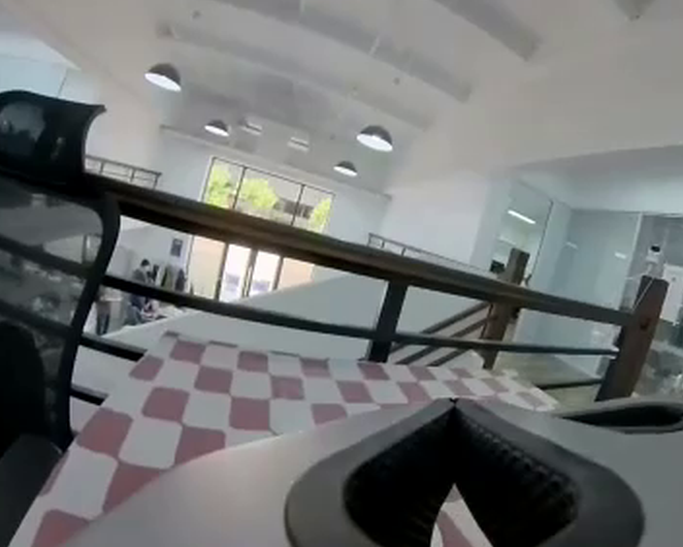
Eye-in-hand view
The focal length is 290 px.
Input: Can you tell if point (338, 462) is closer to the camera than point (206, 210)? Return a boolean.
Output: True
Input: Which one is more distant from the lens: point (550, 78) or point (338, 97)?
Output: Point (338, 97) is more distant.
Input: distance camera point (222, 441)
Report lengths in m.
Output: Roughly 0.41 meters from the viewpoint.
